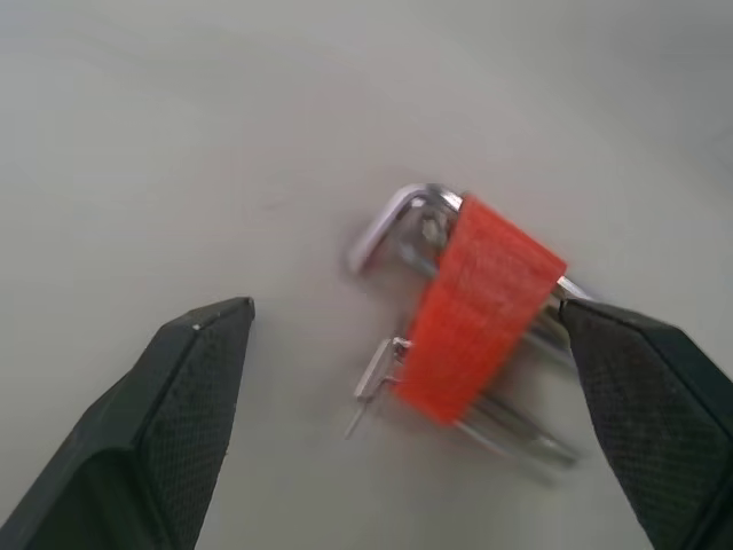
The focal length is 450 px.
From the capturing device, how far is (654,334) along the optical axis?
2.87 inches

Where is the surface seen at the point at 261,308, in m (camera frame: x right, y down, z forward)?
(-0.023, 0.007, 0.099)

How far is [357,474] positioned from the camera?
9.0 cm

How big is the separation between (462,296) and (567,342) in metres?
0.034

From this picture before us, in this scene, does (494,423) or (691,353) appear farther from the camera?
(494,423)

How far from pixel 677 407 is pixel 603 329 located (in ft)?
0.074

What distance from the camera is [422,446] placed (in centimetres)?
9.4

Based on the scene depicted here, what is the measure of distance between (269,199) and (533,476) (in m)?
0.085

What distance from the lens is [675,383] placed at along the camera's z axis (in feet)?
0.212

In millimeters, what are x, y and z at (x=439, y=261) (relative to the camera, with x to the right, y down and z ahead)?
(16, -4, 104)

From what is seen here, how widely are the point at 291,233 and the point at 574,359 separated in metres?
0.069

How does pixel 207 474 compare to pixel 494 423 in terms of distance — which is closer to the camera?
pixel 207 474

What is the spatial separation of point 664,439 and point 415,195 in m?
0.071

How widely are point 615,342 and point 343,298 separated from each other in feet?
0.180

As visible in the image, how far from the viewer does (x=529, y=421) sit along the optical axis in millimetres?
100

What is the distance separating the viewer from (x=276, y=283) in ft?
0.332

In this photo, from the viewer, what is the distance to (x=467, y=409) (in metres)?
0.100

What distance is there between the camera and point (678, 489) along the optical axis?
0.063m

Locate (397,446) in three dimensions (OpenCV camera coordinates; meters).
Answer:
(0.006, 0.035, 0.093)

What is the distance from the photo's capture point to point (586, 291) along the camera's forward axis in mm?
110

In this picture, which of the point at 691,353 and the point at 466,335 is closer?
the point at 691,353
